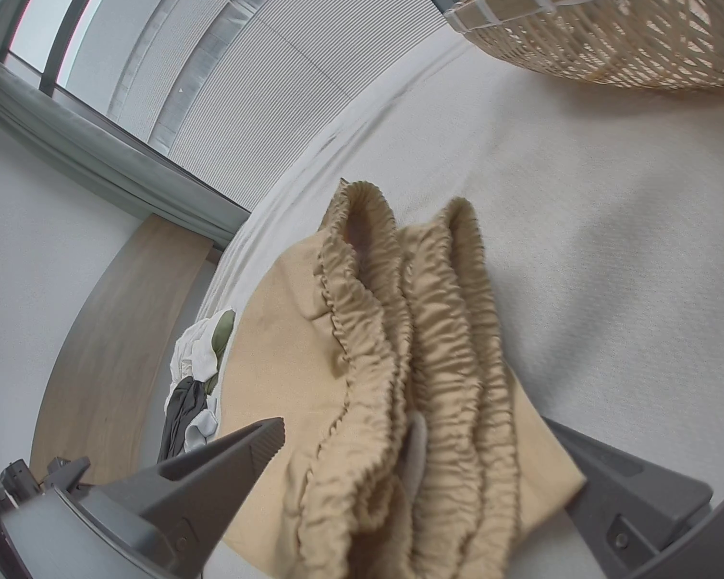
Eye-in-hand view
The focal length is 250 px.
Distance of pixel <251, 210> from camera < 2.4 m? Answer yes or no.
yes
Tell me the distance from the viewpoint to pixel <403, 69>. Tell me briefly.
The z-distance from the camera to pixel <403, 69> is 48.9 cm.
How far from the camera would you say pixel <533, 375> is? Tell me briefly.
From the viewpoint of this photo, pixel <533, 375> is 6.8 cm away.
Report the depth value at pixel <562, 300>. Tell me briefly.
Pixel <562, 300> appears at a camera distance of 6.9 cm.
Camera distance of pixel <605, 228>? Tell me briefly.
Pixel <605, 228> sits 6.3 cm from the camera.
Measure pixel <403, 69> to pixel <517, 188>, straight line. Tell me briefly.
The distance of pixel <403, 69> from pixel <517, 188> is about 62.7 cm.
